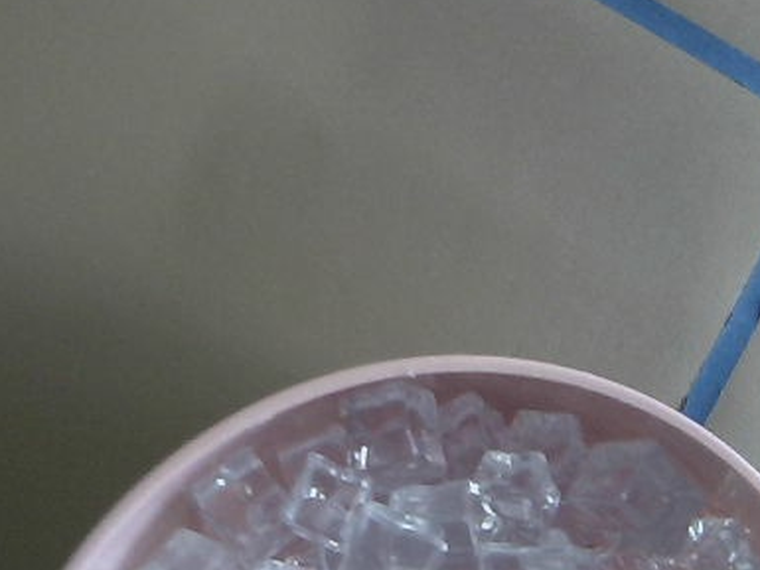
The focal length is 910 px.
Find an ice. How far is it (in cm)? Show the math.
Position in the image: (518, 492)
Edge pixels: (517, 452), (517, 543)
Size in the image = 543 - 452 = 91 px
Physical size ≈ 2.3 cm
Depth = focal length × physical size / size in the image = 910 × 2.3 / 91 = 23.0 cm
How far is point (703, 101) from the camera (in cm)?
31.1
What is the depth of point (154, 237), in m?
0.293
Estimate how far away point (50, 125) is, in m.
0.290
